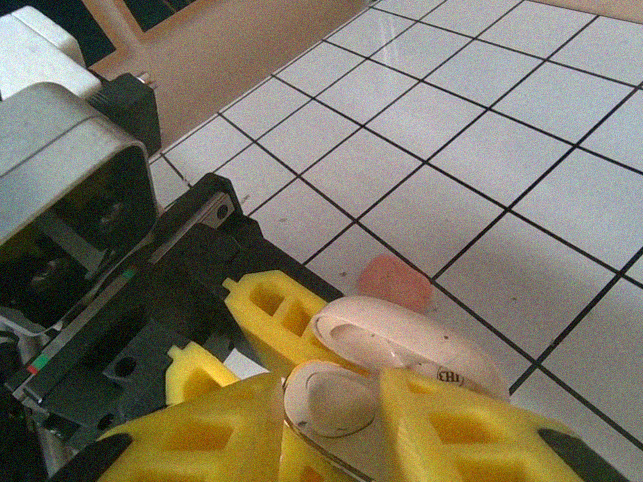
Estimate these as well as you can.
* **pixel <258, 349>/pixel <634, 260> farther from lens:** Pixel <634, 260>.
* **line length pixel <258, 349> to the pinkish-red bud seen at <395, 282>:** 0.210 meters.
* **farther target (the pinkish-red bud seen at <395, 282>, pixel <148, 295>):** The pinkish-red bud seen at <395, 282>.
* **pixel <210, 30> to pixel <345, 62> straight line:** 0.205 meters.
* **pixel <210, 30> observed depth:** 0.578 meters.
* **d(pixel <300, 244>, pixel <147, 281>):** 0.277 meters.
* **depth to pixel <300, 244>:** 0.400 meters.
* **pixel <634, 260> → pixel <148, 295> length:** 0.348 meters.
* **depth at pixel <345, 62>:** 0.561 meters.
